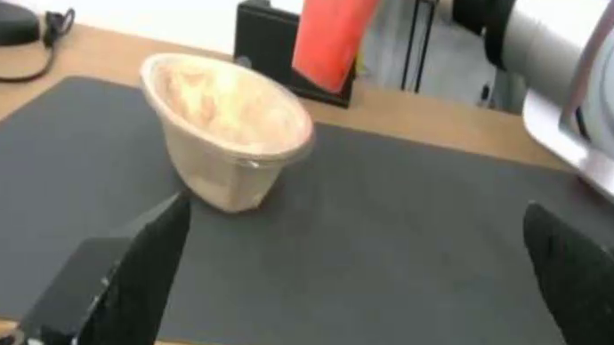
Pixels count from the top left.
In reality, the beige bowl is 17.1 centimetres wide.
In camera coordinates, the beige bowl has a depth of 47.3 centimetres.
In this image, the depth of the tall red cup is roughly 45.3 centimetres.
